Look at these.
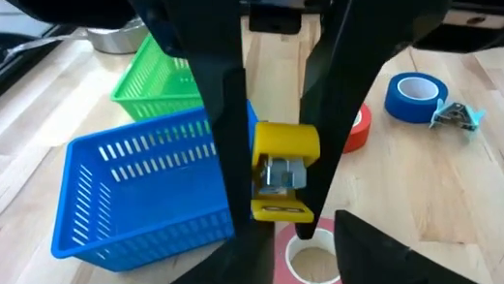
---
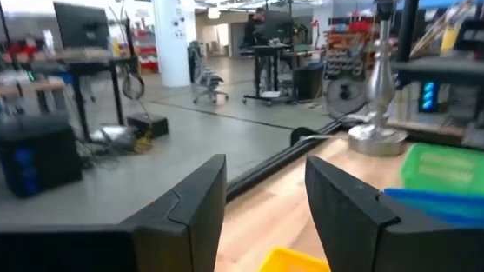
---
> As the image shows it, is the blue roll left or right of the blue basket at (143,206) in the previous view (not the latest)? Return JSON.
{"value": "right"}
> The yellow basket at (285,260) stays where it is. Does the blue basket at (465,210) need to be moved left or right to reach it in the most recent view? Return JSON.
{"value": "left"}
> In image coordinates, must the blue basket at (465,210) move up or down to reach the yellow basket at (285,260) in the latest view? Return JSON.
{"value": "down"}
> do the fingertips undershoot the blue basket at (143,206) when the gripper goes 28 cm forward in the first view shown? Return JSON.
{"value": false}
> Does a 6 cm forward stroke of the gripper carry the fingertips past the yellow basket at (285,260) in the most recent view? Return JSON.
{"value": false}
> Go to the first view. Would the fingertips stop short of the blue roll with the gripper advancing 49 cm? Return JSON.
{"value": false}
